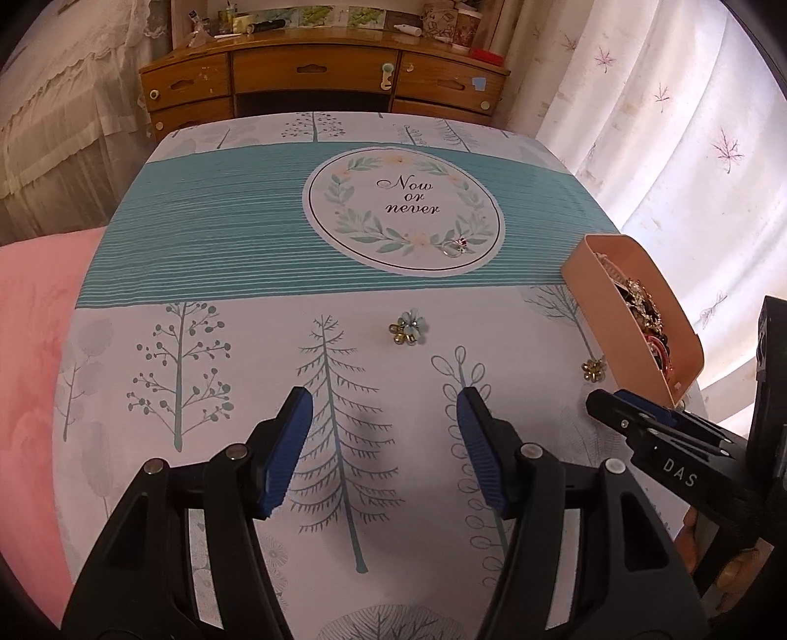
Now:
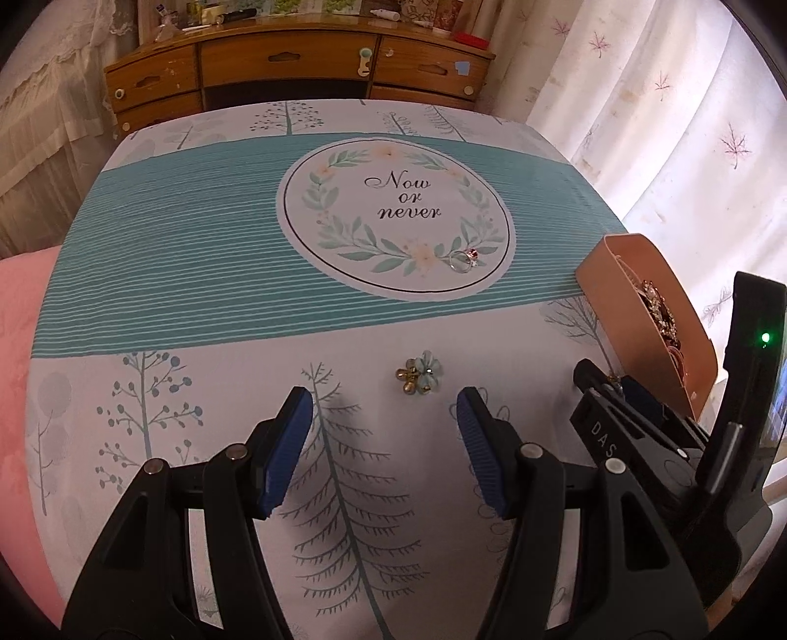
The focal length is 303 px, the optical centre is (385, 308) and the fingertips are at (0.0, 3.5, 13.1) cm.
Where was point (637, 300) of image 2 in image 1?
[615, 292]
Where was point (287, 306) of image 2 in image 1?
[306, 273]
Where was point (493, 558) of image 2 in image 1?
[464, 498]
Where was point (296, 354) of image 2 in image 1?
[310, 307]
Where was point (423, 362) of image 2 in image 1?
[410, 316]
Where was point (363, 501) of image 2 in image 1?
[352, 426]
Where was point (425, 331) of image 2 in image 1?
[417, 298]
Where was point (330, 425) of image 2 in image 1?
[332, 361]
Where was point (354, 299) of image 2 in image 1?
[361, 270]
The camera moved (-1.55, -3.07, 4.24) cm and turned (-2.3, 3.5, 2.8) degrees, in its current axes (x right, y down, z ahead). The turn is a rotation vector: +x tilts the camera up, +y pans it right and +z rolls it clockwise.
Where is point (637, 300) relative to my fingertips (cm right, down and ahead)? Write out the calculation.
Match in image 1: (615, 292)
Lens distortion: too large to triangulate
Depth ≈ 17.3 cm
Right of the camera ≈ 19.5 cm
Down from the camera ≈ -0.6 cm
Offset = (right, down, depth) - fingertips = (19.5, -0.6, 17.3) - (0.0, 3.5, 13.1) = (19.5, -4.1, 4.2) cm
Is that point where the fingertips would close? no
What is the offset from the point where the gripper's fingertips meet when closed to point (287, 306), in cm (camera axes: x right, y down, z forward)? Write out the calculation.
Match in image 1: (306, 273)
Lens distortion: small
Corrected for the turn = (306, 273) rotated by (2.3, -3.5, -2.8) degrees = (283, 264)
Shift in y = 264 - 306 = -42 px
Pixels from centre = 264 - 308 = -44 px
Depth = (focal length × move down - pixels from centre × move ahead) / shift = (303 × (-3.07) - (-44) × 4.24) / (-42) = (-930.21 - (-186.56)) / (-42) = -743.65 / (-42) = 17.7 cm
Right of the camera ≈ -5.9 cm
Down from the camera ≈ -0.1 cm
Offset = (right, down, depth) - fingertips = (-5.9, -0.1, 17.7) - (0.0, 3.5, 13.1) = (-5.9, -3.6, 4.6) cm
Is that point where the fingertips would close? no
